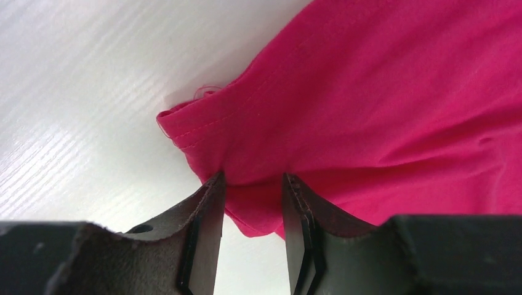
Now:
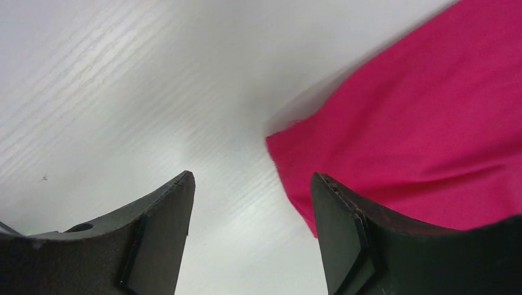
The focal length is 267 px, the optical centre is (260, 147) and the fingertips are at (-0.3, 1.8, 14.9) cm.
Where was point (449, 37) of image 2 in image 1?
out of view
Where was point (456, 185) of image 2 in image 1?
[423, 173]
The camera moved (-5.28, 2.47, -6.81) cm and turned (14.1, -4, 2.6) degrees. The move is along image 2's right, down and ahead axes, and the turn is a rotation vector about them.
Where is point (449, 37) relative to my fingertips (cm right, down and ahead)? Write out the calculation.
Match in image 1: out of view, so can't triangulate
Depth by eye ~ 18.3 cm
Right of the camera ~ 13.1 cm
Down from the camera ~ -7.7 cm
From the fingertips = (right, down, depth) - fingertips = (13.1, -7.7, 18.3) - (-0.3, 1.8, 14.9) = (13.4, -9.5, 3.4) cm
Between the fingers? no
